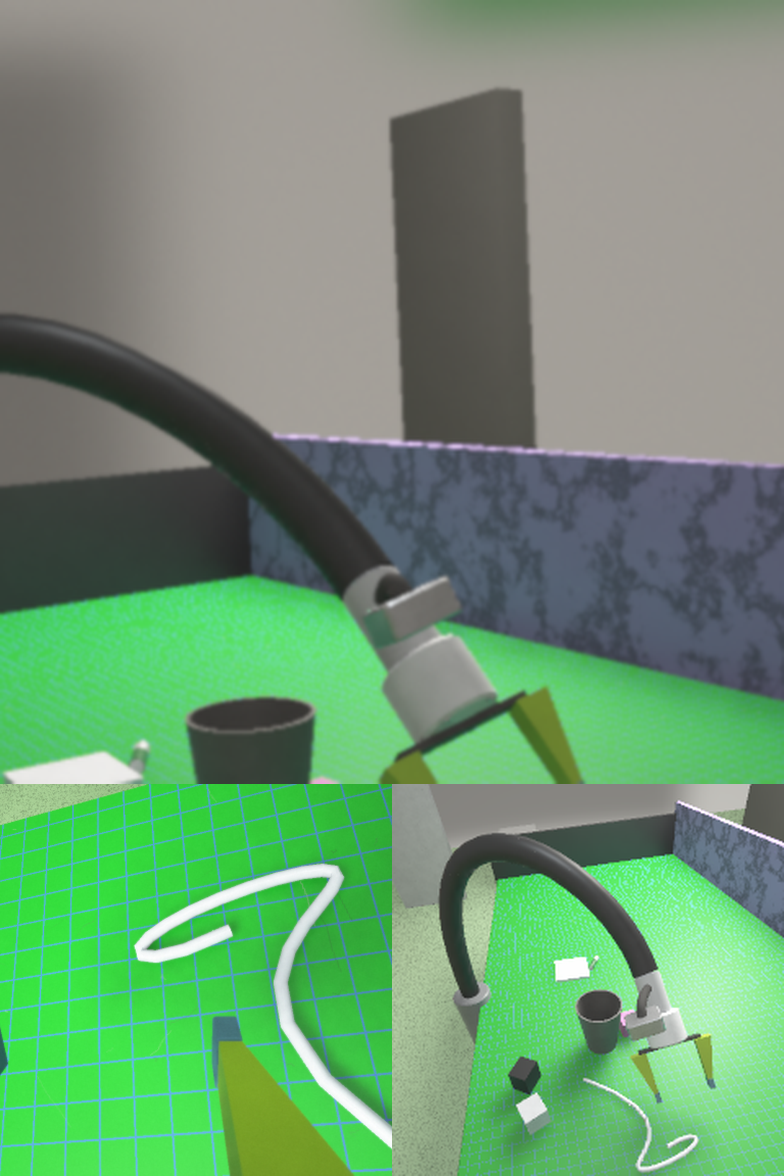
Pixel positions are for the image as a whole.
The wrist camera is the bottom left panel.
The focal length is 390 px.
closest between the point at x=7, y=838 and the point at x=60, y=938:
point at x=60, y=938
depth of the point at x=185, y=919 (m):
0.20
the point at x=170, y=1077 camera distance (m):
0.18
